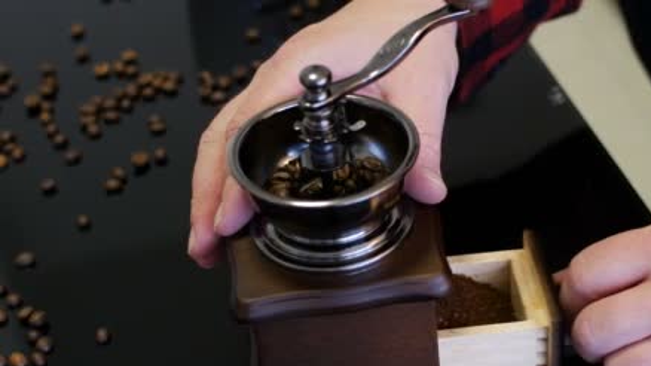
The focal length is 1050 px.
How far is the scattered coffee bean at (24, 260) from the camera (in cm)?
94.1
